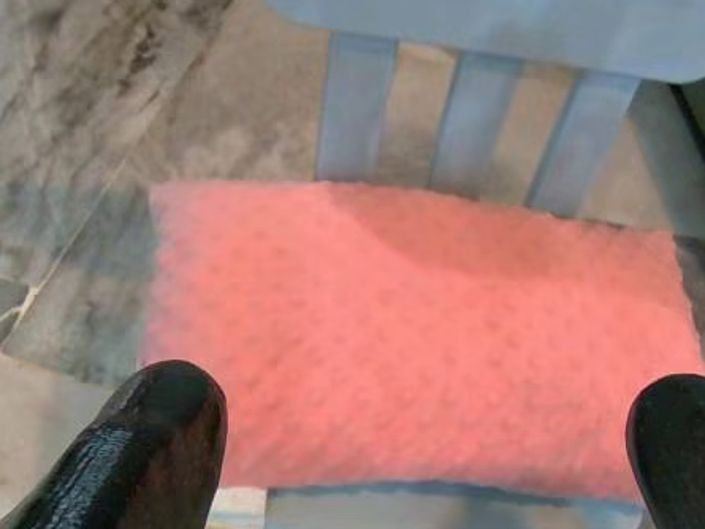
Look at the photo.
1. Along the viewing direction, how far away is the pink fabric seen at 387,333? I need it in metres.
0.407 metres
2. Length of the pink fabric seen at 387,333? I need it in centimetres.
38.2 centimetres
